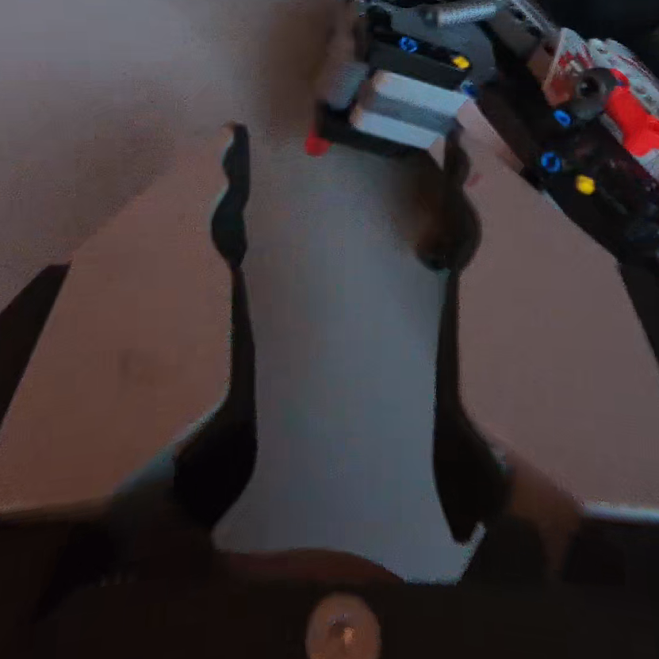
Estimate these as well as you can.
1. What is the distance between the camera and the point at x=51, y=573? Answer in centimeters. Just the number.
6.5
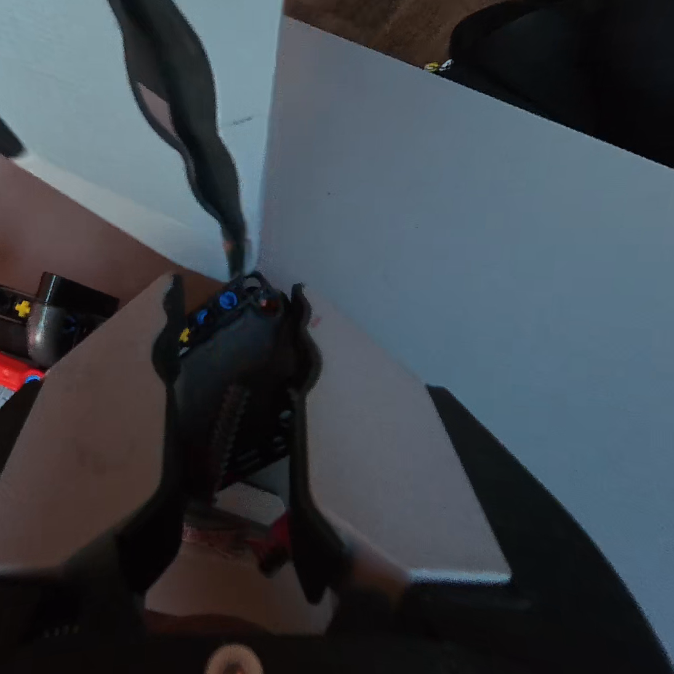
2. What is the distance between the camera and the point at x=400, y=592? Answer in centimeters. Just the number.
6.6
